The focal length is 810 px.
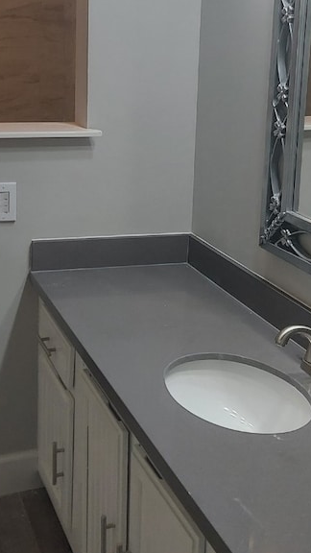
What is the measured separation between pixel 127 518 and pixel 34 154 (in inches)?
44.3

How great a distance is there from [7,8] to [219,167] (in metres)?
1.92

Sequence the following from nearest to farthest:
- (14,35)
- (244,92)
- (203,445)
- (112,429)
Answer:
(203,445), (112,429), (244,92), (14,35)

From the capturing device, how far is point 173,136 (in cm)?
259

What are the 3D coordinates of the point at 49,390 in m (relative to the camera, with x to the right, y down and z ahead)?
(-0.32, 0.34, 2.47)

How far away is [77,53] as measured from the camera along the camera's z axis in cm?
251

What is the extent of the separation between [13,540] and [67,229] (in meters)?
0.95

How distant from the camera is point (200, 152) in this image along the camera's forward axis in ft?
8.46

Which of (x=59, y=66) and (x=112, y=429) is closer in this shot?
(x=112, y=429)

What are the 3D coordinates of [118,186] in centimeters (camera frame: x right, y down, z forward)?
(-12, -29, 258)

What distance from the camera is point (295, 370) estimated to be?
190 centimetres

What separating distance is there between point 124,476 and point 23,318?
0.90m

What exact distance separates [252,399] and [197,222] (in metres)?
0.87

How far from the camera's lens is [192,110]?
8.45 ft

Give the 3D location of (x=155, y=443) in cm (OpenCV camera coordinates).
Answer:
(0, 31, 157)

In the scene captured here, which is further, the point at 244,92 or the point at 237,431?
the point at 244,92

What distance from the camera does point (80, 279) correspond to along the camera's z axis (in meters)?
2.47

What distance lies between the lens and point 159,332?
2089mm

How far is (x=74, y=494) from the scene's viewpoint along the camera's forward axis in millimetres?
2273

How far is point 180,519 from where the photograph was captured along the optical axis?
1516mm

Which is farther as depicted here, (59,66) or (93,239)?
(59,66)

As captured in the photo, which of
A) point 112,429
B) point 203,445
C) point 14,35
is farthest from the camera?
point 14,35

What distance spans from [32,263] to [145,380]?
2.79 feet
